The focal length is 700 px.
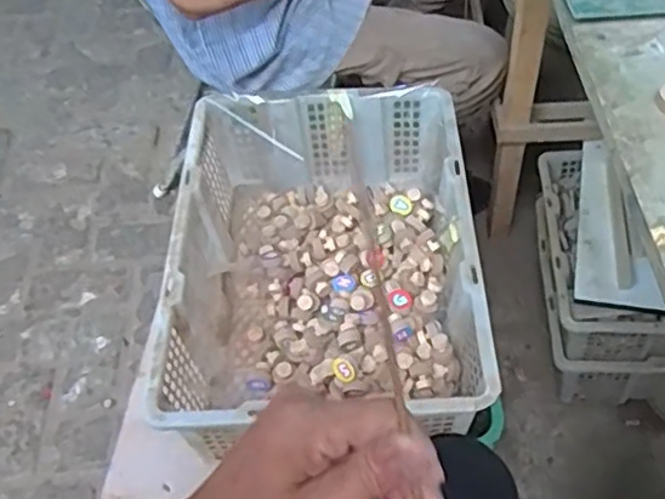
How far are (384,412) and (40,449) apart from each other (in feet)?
3.59

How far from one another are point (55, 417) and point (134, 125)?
72.5 cm

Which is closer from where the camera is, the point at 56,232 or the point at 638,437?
the point at 638,437

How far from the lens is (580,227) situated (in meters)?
1.04

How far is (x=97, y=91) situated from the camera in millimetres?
1867

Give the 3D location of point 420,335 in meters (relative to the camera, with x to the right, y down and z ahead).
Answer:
(0.110, 0.107, 0.869)

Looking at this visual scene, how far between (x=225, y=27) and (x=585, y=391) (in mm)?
815

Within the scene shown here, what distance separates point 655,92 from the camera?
19.72 inches

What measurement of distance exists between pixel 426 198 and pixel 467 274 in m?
0.24

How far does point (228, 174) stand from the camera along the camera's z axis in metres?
1.11

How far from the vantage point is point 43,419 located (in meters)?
1.29

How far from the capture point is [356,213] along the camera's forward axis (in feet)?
3.27

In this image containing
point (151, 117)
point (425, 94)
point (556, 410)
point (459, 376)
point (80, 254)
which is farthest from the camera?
point (151, 117)

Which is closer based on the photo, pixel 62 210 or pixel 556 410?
pixel 556 410

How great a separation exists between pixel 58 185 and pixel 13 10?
85.1cm

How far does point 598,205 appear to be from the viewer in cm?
103.5

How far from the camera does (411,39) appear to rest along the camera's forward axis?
105.1cm

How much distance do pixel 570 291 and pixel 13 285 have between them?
1083 millimetres

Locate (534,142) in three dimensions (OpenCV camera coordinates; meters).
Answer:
(0.340, -0.179, 1.145)

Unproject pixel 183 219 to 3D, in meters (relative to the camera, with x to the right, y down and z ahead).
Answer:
(-0.176, -0.037, 0.865)

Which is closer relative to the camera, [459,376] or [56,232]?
[459,376]

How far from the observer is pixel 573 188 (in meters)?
1.12

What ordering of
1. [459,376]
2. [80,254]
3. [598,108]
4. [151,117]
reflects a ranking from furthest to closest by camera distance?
1. [151,117]
2. [80,254]
3. [459,376]
4. [598,108]
